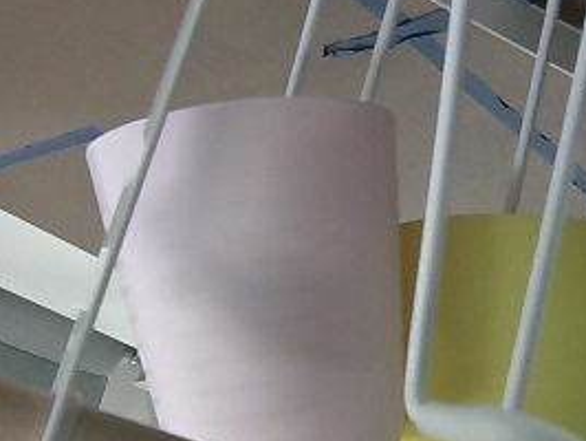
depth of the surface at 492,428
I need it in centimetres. 15.4cm
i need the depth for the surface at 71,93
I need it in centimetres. 47.0cm
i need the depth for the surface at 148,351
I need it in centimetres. 23.0cm
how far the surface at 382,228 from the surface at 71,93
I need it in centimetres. 28.0cm
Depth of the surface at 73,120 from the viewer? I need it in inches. 19.5in
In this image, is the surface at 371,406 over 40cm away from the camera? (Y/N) N
